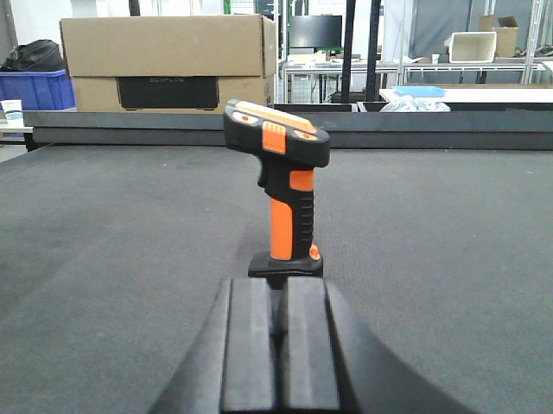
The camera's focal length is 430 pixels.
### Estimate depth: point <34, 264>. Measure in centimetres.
Estimated at 49.3 centimetres.

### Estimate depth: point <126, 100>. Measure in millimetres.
Roughly 1053 millimetres.

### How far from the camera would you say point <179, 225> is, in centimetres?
I'd estimate 59.3 centimetres.

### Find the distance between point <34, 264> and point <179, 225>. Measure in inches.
7.0 inches

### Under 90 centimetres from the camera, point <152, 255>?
Yes.

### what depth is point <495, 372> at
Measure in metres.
Point <495, 372> sits about 0.320 metres away.

